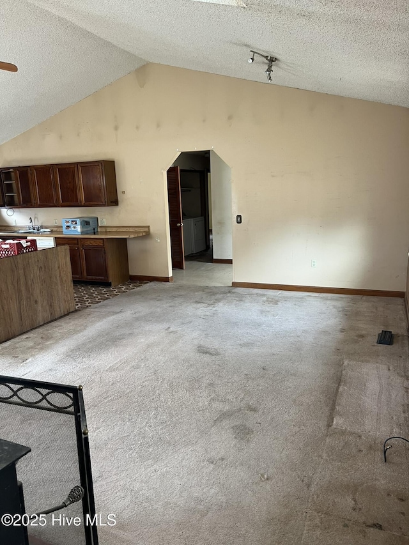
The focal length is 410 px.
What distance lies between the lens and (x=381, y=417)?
269cm

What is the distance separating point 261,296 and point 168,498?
3938 millimetres

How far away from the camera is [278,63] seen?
423cm

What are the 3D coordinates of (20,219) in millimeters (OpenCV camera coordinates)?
(-3609, -1038, 7965)

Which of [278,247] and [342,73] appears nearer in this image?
[342,73]

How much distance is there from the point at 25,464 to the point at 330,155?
507 centimetres

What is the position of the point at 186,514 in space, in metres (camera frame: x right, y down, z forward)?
(-0.09, 1.17, 1.98)

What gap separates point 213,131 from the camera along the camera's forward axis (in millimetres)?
6074

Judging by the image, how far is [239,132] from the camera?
5.91m

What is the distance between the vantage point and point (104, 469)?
2326 millimetres

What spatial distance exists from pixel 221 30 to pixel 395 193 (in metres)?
3.08

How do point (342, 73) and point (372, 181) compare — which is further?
point (372, 181)

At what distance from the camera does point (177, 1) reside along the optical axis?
3.17 metres

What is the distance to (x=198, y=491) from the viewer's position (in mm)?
2131

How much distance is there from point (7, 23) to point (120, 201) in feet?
10.4

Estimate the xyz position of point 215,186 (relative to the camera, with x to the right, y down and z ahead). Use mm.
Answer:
(220, -1686, 8008)

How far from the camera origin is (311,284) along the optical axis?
593cm

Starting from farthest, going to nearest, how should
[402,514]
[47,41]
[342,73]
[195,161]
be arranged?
[195,161] > [47,41] > [342,73] > [402,514]

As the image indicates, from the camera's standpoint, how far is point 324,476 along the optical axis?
7.15 ft

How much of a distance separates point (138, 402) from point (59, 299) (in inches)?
102

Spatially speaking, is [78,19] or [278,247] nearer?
[78,19]

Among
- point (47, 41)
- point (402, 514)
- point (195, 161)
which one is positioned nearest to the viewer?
point (402, 514)

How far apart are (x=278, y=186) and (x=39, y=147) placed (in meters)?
4.38
